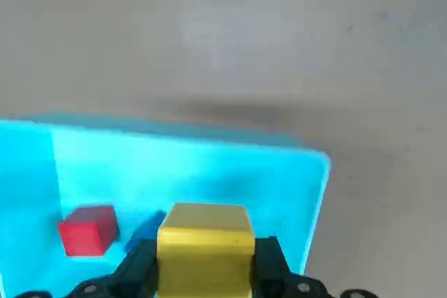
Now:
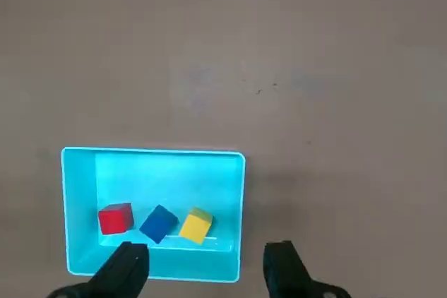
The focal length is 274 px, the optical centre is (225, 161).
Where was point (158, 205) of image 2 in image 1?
[159, 210]
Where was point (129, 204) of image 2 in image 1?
[111, 208]
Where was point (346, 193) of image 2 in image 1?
out of view
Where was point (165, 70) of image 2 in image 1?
out of view
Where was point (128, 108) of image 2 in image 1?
[104, 42]
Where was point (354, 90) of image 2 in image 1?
out of view
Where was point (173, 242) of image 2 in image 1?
hidden
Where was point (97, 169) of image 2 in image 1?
[55, 147]
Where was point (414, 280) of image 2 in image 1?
out of view
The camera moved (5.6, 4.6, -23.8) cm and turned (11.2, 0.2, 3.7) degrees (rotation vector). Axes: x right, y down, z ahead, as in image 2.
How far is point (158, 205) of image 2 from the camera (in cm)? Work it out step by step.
In image 1: (159, 210)
Lens distortion: small
With the camera's turn undone = (159, 210) rotated by (-11.2, -0.2, -3.7) degrees = (159, 273)
Shift in y = 273 - 205 = 68 px
Pixels from centre = 273 - 161 = 112 px
Depth = (focal length · move down - pixels from centre · move ahead) / shift = (274 · 4.6 - 112 · (-23.8)) / 68 = (1260.4 - (-2665.6)) / 68 = 3926 / 68 = 57.7 cm
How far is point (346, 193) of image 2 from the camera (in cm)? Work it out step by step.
In image 1: out of view, so can't triangulate
Estimated depth ≈ 57.0 cm
